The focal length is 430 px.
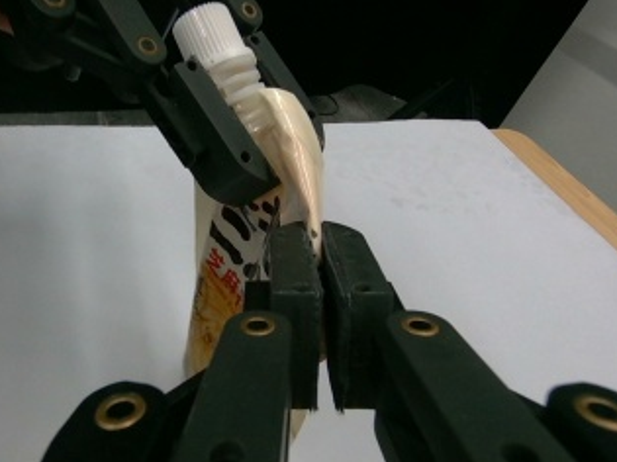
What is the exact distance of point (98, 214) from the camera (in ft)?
0.950

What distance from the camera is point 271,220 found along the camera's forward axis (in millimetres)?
116

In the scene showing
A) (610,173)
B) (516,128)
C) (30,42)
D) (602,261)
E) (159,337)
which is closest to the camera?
(30,42)

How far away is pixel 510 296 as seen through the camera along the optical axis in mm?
327

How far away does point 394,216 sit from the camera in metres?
0.362

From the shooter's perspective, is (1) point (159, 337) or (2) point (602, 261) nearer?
(1) point (159, 337)

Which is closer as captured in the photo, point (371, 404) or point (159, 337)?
point (371, 404)

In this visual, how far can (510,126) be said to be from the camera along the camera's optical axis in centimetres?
162.7

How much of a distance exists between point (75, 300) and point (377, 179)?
26.6cm

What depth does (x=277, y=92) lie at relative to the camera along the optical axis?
0.102m

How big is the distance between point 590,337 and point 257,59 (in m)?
0.310

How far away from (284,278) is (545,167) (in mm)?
521

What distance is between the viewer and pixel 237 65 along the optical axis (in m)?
0.113

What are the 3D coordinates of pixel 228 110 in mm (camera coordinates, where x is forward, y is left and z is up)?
(113, 22, 32)

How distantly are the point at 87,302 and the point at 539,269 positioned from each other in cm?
33.6

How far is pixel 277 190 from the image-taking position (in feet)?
0.356

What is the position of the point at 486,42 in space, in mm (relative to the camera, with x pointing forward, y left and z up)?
(1320, -533, 570)

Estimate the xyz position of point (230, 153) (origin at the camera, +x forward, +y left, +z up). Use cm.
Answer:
(10.7, 2.0, 2.0)

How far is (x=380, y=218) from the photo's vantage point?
35.7cm

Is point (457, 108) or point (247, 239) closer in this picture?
point (247, 239)

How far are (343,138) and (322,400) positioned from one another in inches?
10.64

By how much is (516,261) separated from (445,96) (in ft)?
4.061

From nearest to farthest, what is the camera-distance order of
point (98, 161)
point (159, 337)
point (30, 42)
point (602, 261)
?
point (30, 42)
point (159, 337)
point (98, 161)
point (602, 261)
